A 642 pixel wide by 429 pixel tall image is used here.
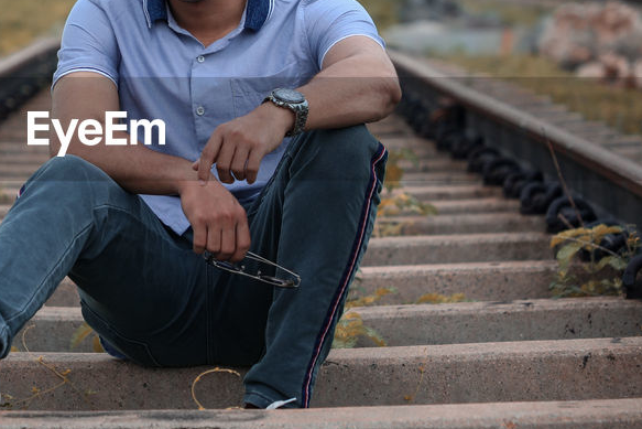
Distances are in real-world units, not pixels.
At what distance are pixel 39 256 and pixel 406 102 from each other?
5361 millimetres

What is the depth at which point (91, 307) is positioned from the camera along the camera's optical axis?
2.65 meters

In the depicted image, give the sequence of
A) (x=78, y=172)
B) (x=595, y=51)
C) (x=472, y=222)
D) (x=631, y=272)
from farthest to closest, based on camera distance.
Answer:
(x=595, y=51) > (x=472, y=222) > (x=631, y=272) > (x=78, y=172)

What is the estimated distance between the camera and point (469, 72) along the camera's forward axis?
35.0 ft

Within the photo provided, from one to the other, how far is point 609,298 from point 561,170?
1.35 meters

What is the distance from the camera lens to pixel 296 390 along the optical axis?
2402 millimetres

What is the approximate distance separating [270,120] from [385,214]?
189cm

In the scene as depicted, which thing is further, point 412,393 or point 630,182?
point 630,182

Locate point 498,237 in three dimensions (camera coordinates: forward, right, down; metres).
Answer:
(3.91, 0.57, 0.07)

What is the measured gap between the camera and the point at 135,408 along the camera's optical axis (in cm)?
268

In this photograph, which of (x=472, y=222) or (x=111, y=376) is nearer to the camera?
(x=111, y=376)

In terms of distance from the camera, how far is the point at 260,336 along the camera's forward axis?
2.71 meters

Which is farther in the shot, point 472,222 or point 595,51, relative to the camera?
point 595,51

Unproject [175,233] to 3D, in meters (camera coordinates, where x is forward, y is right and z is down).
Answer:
(2.70, -0.33, 0.04)

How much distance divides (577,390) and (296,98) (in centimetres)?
91

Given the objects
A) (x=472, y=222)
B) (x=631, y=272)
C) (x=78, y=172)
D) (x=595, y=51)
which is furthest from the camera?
(x=595, y=51)

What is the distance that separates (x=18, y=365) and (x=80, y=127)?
0.58 m

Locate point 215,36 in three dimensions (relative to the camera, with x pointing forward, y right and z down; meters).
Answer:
(2.87, -0.26, -0.43)

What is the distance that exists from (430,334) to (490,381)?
40 cm

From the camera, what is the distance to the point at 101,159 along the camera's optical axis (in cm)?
252

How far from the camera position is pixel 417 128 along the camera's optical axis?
6752mm

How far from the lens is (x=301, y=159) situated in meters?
2.49

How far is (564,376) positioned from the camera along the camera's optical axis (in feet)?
8.94
